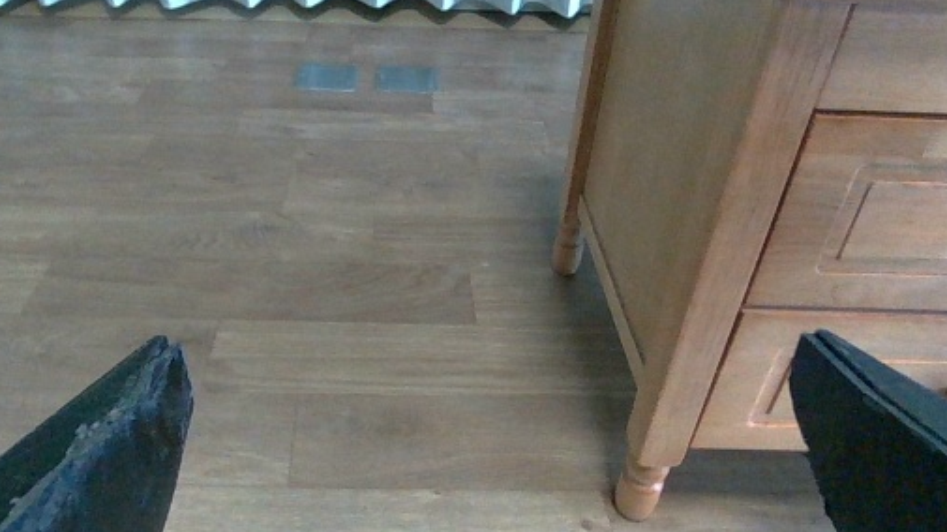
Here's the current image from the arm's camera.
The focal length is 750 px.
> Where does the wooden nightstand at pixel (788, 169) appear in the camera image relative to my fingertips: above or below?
above
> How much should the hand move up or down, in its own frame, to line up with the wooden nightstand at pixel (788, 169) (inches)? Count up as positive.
-5.3
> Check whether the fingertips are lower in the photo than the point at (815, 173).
yes
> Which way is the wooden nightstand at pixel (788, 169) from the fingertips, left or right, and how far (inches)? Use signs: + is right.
+8.6
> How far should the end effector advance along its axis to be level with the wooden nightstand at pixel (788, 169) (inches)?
12.7
